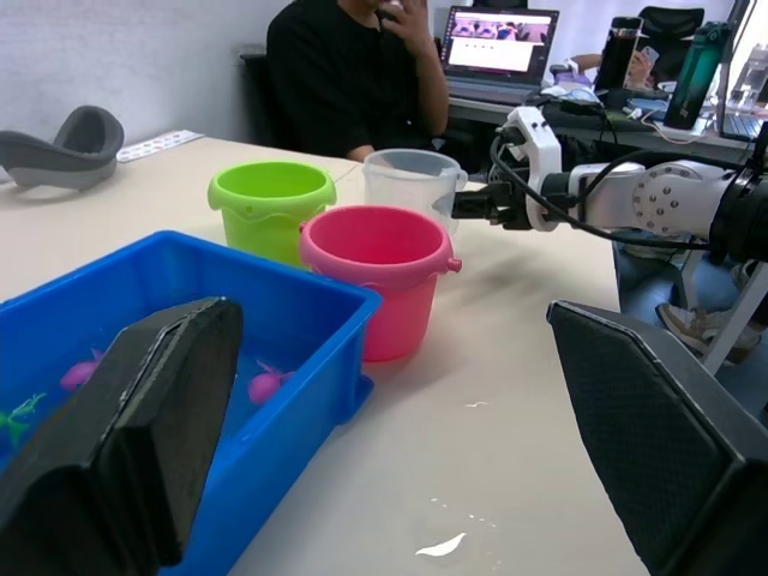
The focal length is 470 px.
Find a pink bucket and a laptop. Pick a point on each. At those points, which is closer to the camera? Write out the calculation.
Pink bucket: pixel (396, 234), depth ≈ 41.4 cm
Laptop: pixel (521, 39), depth ≈ 135.2 cm
Compare the depths: 41.4 < 135.2
Answer: pink bucket
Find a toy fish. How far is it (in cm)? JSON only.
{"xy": [265, 384], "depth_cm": 32.5}
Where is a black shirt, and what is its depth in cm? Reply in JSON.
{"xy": [351, 60], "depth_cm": 101.1}
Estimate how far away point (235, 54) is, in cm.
101.5
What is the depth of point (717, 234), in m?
0.351
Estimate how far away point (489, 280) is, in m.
0.499
